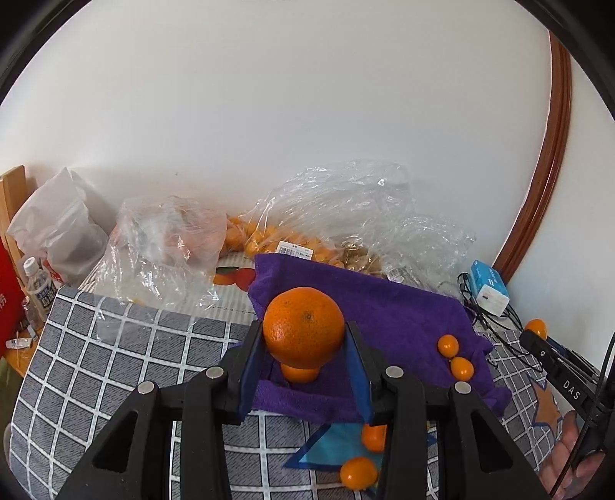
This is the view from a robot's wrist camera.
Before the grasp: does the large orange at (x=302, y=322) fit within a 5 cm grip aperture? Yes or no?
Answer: Yes.
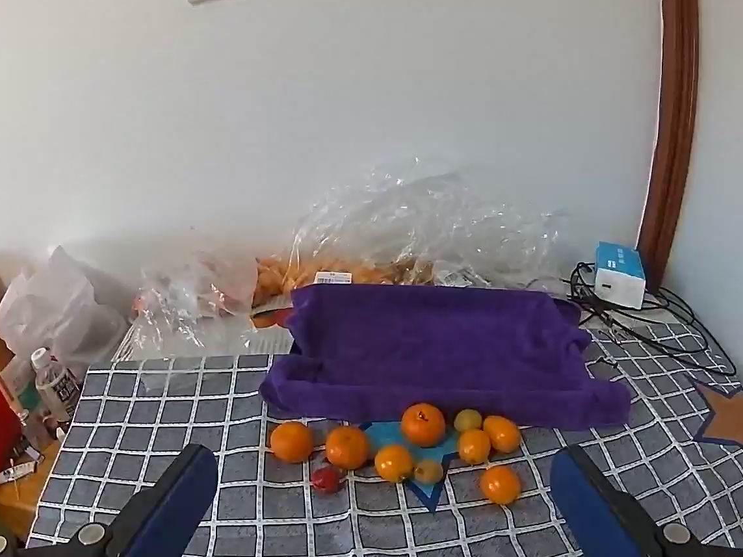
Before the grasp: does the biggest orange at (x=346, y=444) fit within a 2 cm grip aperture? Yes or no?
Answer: No.
